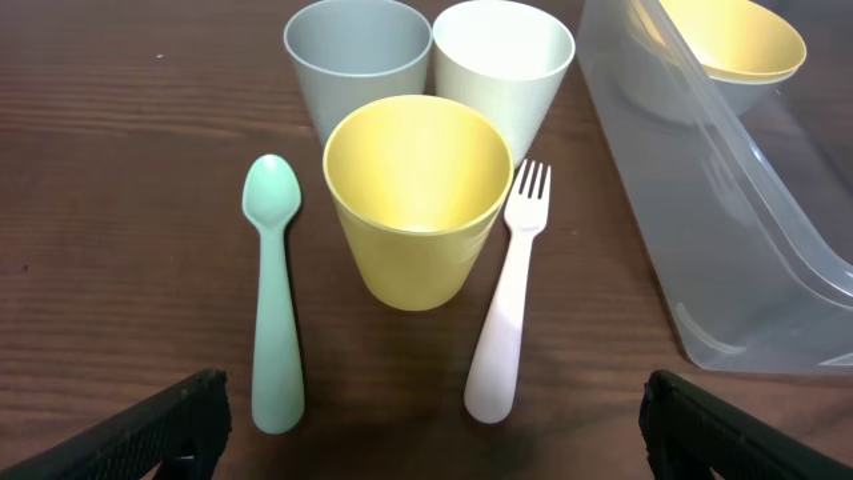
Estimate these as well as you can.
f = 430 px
### Say whether the arm needs to shift left or right to align with the grey cup near x=356, y=40.
Left.

### aligned with the yellow cup near x=419, y=155 within 0.03 m?
Yes.

### how much the gripper must go left-right, up-down and front-back for touching the white cup near x=504, y=52 (m)?
Right 0.046 m, then up 0.060 m, then forward 0.213 m.

### Which way, and how far, should the hand shift sideways to be centered on the spoon near x=271, y=191 (m)?
Left 0.091 m.

### How far in the gripper's pointing direction does the yellow cup near x=419, y=155 lie beyond the fingertips (m)?
About 0.134 m.

### How far is it, along the gripper's heading, from the fingertips to the spoon near x=271, y=191 (m)?
About 0.166 m.

